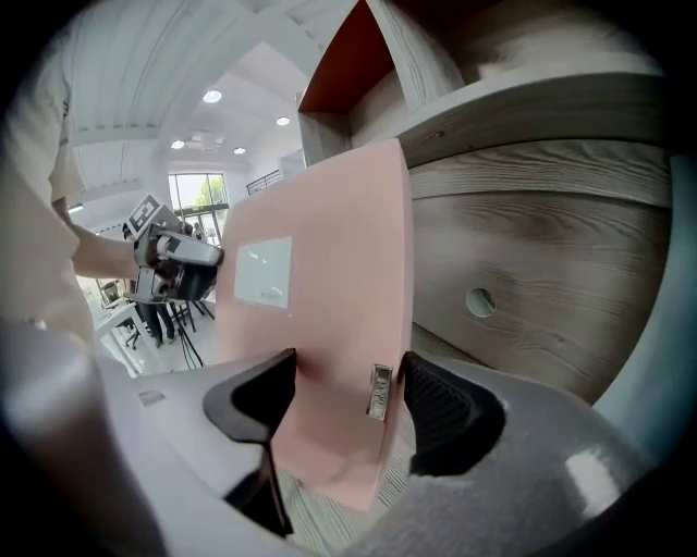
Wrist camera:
The spot at (x=316, y=252) appears at a camera distance of 11.7 centimetres.
The spot at (x=349, y=366) is at a depth of 10.3 centimetres.
The spot at (x=420, y=357) is at a depth of 9.2 centimetres.
The z-distance from the camera to the spot at (x=210, y=162) is 437.5 centimetres.
From where the picture was taken, the spot at (x=479, y=224) is about 18.7 centimetres away.
In terms of distance to the camera, between the spot at (x=376, y=217) and the spot at (x=469, y=348) the larger belongs to the spot at (x=469, y=348).
